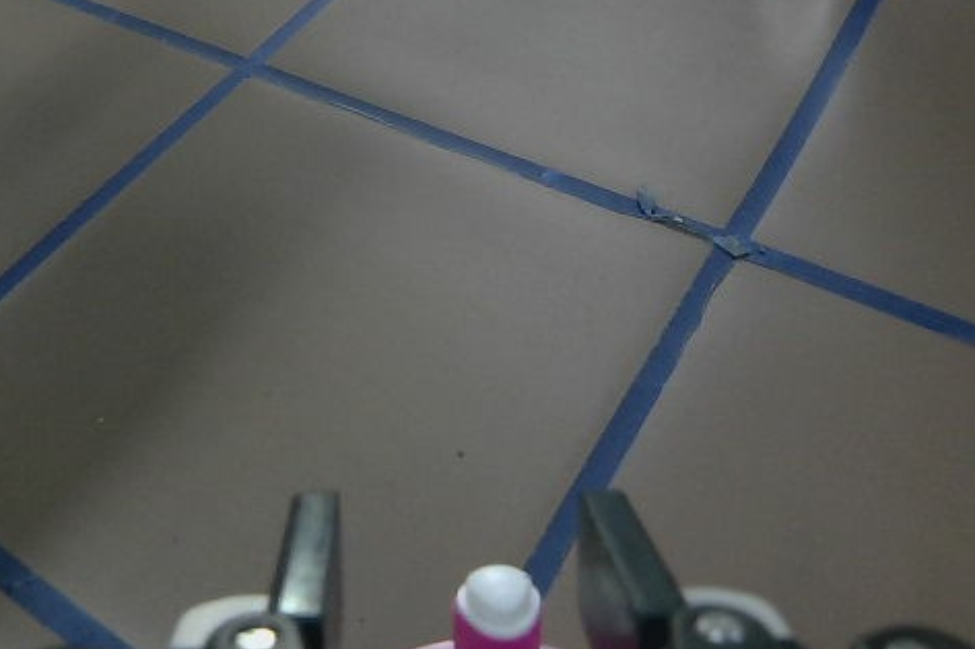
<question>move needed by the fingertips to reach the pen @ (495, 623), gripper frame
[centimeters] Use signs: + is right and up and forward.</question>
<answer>(0.7, -1.4, 0.1)</answer>
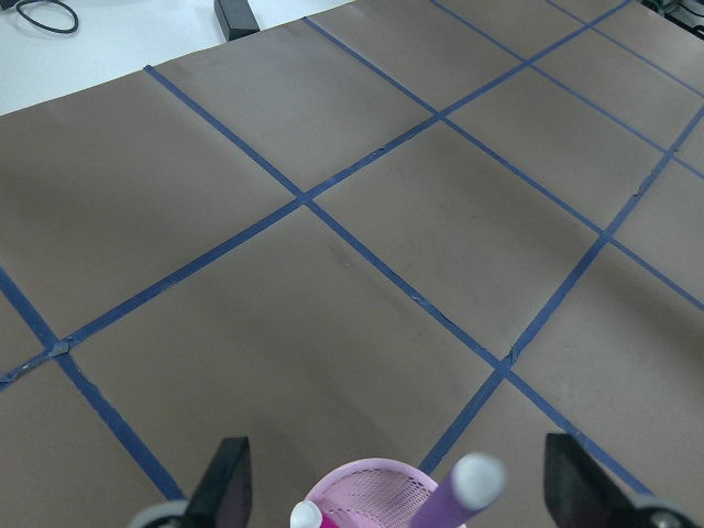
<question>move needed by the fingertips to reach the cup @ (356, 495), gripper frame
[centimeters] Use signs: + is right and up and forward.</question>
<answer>(-1.2, -7.8, 10.5)</answer>
